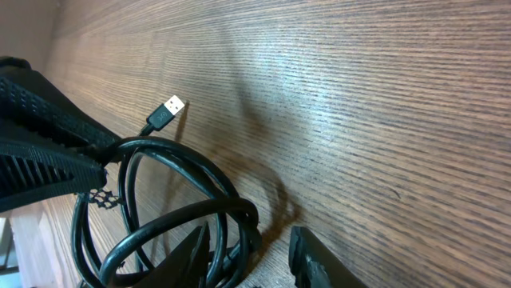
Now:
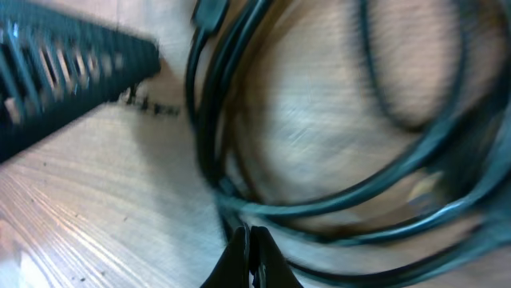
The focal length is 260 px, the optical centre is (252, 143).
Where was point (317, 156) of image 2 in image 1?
hidden
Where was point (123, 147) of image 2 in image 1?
hidden
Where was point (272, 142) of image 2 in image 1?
hidden
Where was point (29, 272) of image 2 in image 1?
[44, 230]
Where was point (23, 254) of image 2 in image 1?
[43, 214]
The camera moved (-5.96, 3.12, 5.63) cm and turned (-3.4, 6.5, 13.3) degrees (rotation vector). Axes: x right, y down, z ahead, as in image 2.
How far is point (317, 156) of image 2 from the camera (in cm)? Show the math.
Same point in image 1: hidden, so can't triangulate
Estimated depth ≈ 11.4 cm
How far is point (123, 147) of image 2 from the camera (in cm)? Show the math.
Same point in image 1: hidden, so can't triangulate
Estimated depth ≈ 20.5 cm
